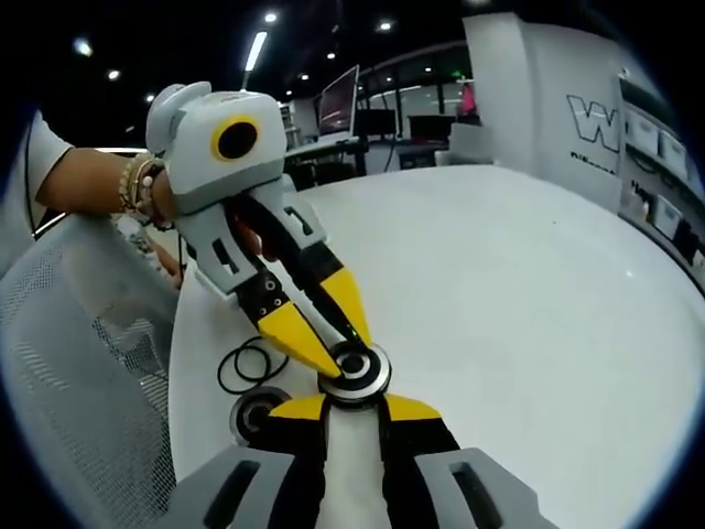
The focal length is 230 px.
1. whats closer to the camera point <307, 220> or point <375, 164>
Point <307, 220>
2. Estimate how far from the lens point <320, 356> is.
10.9 cm
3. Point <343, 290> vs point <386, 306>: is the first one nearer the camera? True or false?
True
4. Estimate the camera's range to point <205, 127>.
7.6 cm
